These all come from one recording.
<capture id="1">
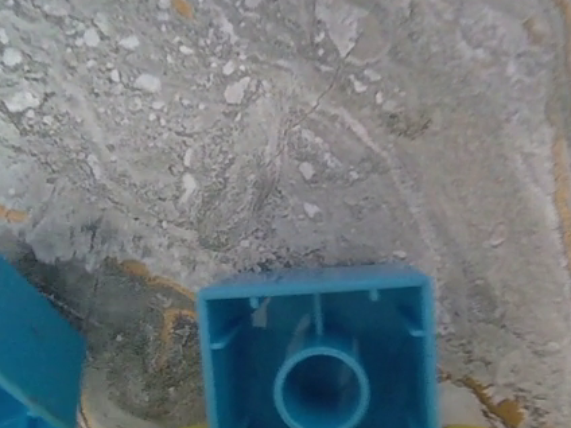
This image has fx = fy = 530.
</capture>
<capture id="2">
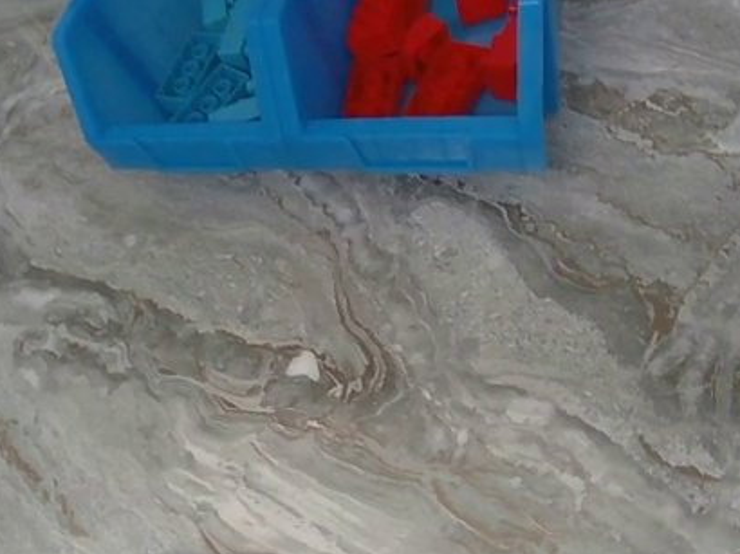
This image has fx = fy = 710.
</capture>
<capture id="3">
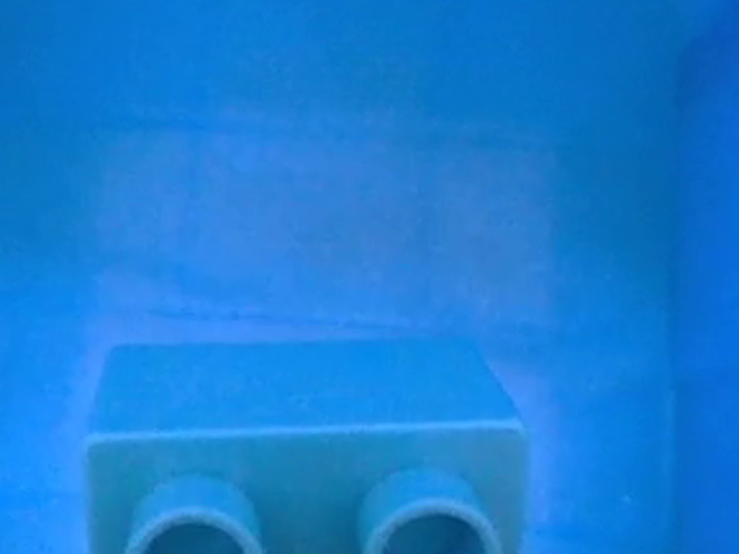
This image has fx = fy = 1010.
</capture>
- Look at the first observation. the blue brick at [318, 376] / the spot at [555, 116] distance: 6.0 centimeters.
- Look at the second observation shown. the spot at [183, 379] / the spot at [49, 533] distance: 12.1 centimeters.
